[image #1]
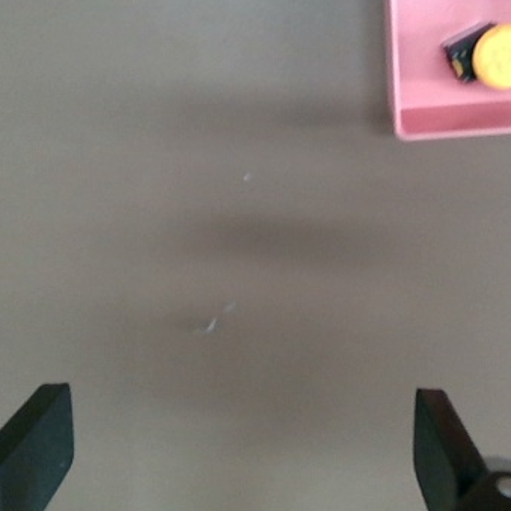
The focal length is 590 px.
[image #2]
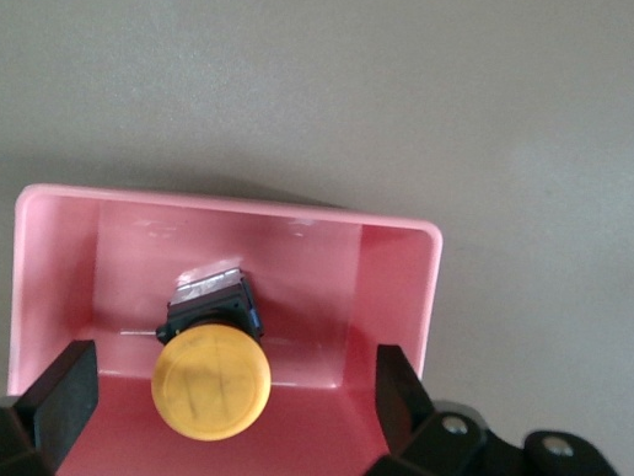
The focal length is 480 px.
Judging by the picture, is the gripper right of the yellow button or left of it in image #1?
left
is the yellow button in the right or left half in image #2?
left
